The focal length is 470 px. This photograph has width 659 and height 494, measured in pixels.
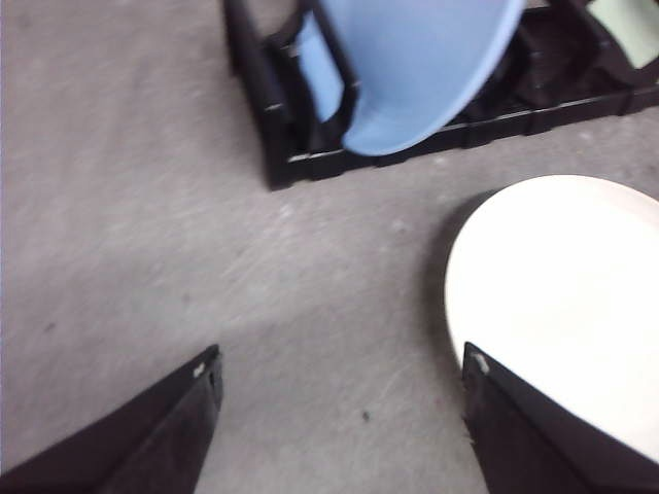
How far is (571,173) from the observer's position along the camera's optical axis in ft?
1.201

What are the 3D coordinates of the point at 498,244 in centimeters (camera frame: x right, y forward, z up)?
(10.6, 31.8, 0.1)

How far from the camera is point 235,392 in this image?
263 millimetres

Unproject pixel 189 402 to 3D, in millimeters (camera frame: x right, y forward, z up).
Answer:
(-32, 100, -33)

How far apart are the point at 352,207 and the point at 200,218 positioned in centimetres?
10.3

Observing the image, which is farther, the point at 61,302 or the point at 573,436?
the point at 61,302

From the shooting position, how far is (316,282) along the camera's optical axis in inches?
11.76

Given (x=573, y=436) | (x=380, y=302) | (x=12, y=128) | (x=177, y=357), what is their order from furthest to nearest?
1. (x=12, y=128)
2. (x=380, y=302)
3. (x=177, y=357)
4. (x=573, y=436)

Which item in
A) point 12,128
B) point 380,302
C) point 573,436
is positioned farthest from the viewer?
point 12,128

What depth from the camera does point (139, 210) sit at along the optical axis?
11.99 inches

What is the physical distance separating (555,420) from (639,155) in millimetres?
372

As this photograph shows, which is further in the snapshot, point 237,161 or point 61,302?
point 237,161

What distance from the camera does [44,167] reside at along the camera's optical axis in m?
0.309

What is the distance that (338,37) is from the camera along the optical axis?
288 mm

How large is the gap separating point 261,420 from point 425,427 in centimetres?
9.3

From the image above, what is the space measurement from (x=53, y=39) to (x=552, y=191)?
1.278 ft

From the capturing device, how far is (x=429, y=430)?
26.7 cm

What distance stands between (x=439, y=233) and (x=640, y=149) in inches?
7.83

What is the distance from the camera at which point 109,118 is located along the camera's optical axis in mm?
333

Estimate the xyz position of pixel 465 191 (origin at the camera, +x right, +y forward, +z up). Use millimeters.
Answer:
(91, 346, 40)

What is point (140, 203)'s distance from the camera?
30.7cm

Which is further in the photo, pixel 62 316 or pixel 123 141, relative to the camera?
pixel 123 141

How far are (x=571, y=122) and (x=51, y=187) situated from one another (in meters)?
0.390
